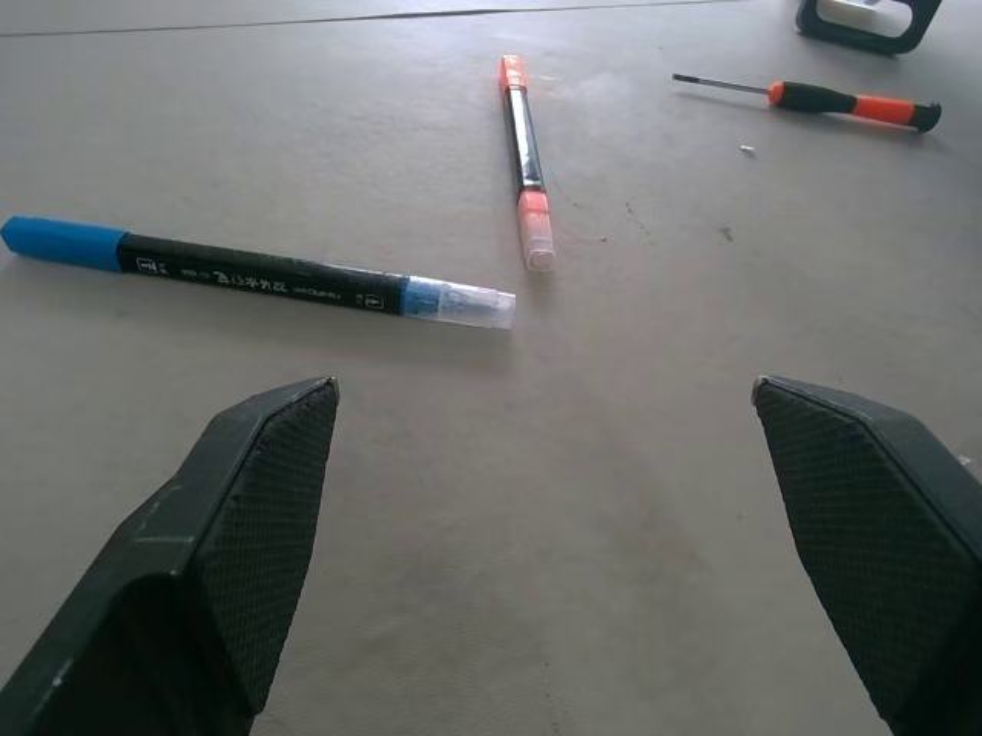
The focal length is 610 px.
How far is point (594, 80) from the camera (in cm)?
29.1
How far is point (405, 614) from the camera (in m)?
0.117
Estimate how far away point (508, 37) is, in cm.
30.7
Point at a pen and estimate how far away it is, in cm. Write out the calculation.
Location: (77, 244)
Edges: (253, 292), (260, 253)
Size in the image = sqrt((260 - 253)^2 + (292 - 253)^2) = 40 px
Actual size ≈ 1.1 cm
Depth = focal length * actual size / size in the image = 610 * 1.1 / 40 = 16.8 cm
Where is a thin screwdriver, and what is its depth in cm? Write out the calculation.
Location: (792, 95)
Edges: (672, 78), (937, 118)
Size in the image = sqrt((937 - 672)^2 + (118 - 78)^2) = 268 px
Actual size ≈ 13.6 cm
Depth = focal length * actual size / size in the image = 610 * 13.6 / 268 = 31.0 cm
